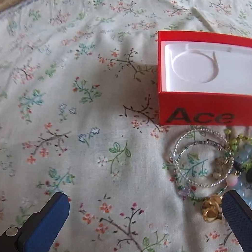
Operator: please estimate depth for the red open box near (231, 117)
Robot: 15.7 cm from the camera.
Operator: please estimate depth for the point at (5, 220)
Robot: 15.1 cm from the camera.
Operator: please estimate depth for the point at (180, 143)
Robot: 17.5 cm from the camera.
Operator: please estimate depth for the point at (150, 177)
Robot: 16.2 cm from the camera.
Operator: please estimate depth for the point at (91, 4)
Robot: 34.8 cm from the camera.
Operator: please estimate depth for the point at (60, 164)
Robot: 17.4 cm from the camera.
